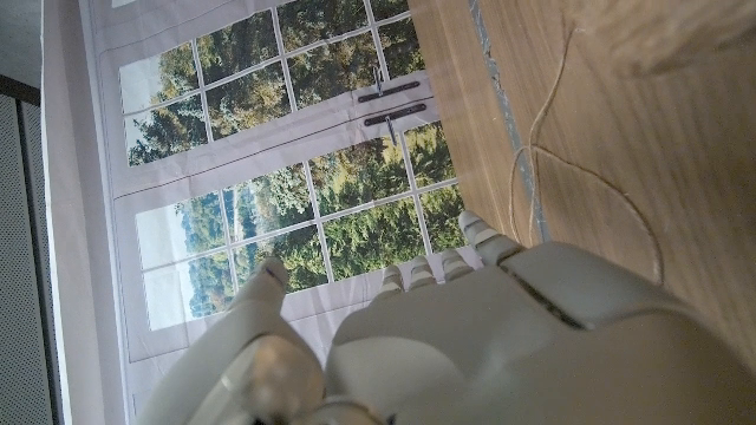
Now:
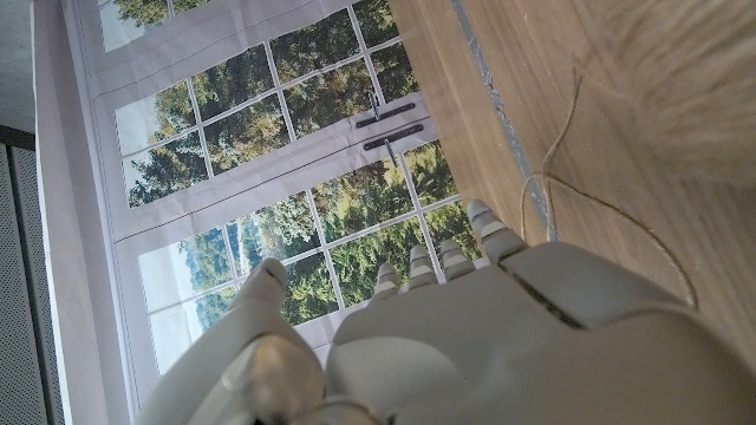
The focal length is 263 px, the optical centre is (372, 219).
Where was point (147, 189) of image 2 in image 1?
[147, 149]
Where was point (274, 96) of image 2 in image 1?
[278, 64]
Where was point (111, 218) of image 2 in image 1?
[111, 175]
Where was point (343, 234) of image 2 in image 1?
[337, 208]
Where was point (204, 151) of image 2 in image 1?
[205, 115]
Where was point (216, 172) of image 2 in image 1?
[216, 138]
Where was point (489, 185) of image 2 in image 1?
[483, 164]
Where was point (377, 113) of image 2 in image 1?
[380, 89]
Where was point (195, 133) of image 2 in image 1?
[197, 97]
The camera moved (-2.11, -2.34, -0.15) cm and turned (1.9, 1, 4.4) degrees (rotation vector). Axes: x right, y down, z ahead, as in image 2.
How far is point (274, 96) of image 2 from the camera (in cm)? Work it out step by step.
Match in image 1: (278, 64)
Lens distortion: small, but non-square pixels can throw off triangulation
Depth ≈ 57.2 cm
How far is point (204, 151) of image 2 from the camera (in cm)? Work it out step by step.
Match in image 1: (205, 115)
Lens distortion: small, but non-square pixels can throw off triangulation
Depth ≈ 58.3 cm
